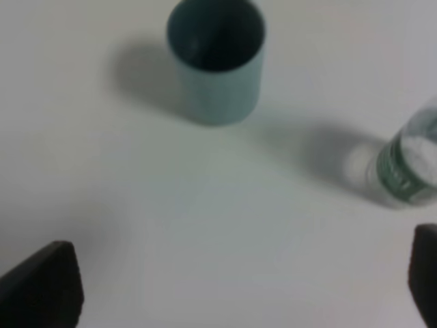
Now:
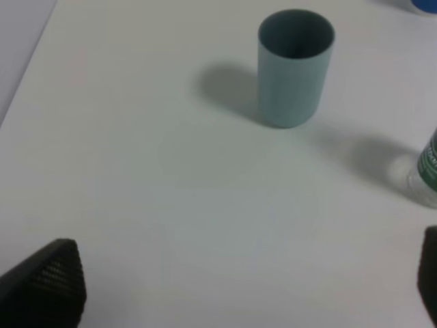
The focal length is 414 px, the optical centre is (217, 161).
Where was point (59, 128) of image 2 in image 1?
out of view
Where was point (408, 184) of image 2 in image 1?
[367, 182]
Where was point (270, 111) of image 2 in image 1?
[202, 113]
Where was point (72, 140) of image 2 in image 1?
out of view
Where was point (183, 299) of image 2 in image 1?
out of view
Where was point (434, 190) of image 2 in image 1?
[397, 197]
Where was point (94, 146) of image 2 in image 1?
out of view
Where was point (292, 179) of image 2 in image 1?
[238, 195]
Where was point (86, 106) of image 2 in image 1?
out of view
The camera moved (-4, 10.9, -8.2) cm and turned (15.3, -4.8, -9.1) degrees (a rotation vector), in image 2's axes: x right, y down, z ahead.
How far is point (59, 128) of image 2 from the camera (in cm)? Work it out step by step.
In image 1: out of view, so can't triangulate
Depth by eye ≈ 47.6 cm
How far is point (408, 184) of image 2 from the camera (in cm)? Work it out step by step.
In image 1: (367, 182)
Lens distortion: small
With the camera's turn undone = (367, 182) rotated by (-15.3, 4.8, 9.1) degrees = (403, 329)
Parallax in y = 329 − 184 = 145 px
Pixels from centre = 329 − 161 = 168 px
Depth = (focal length × move down − pixels from centre × move ahead) / parallax = (414 × 10.9 − 168 × (-8.2)) / 145 = (4512.6 − (-1377.6)) / 145 = 5890.2 / 145 = 40.6 cm
